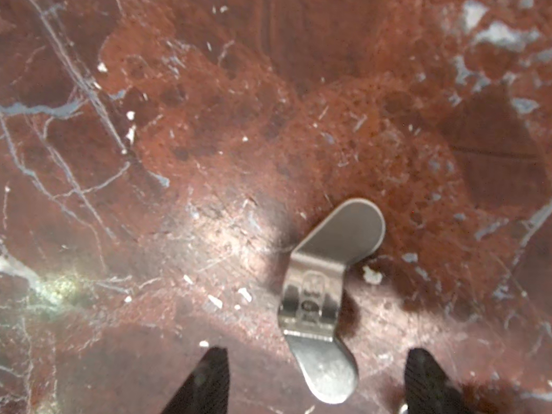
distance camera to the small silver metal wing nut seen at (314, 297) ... 95 millimetres
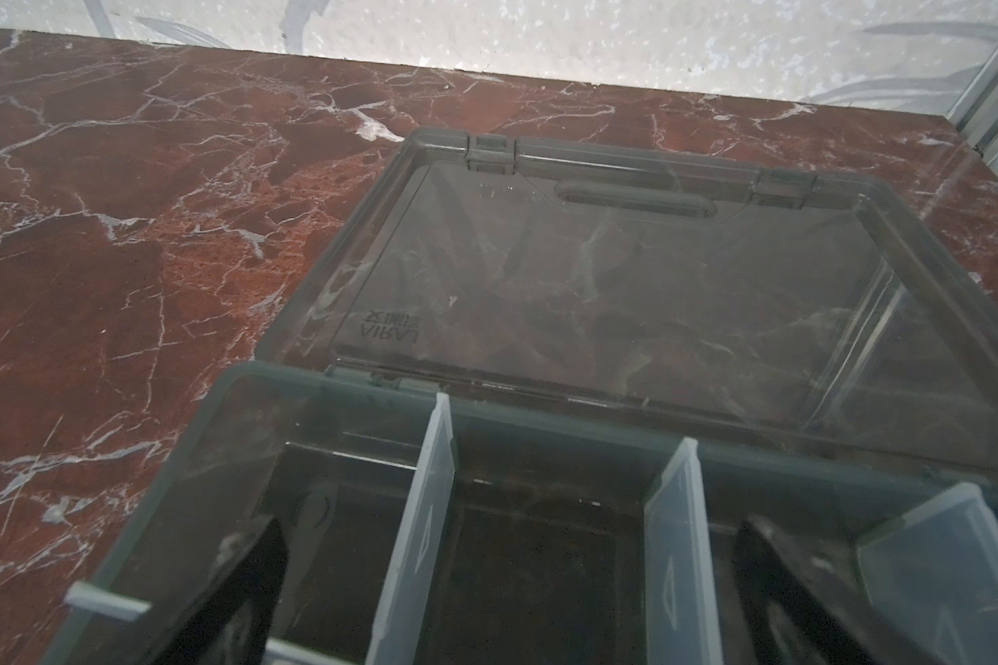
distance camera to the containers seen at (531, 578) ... 151 millimetres
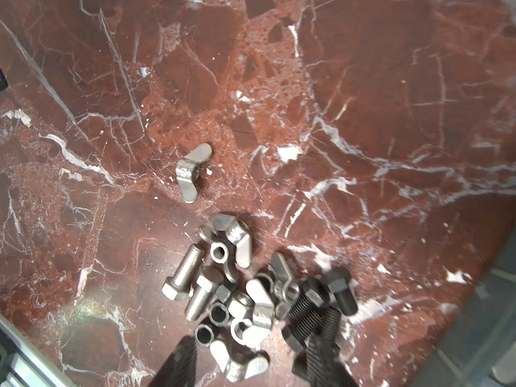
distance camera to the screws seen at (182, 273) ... 223 millimetres
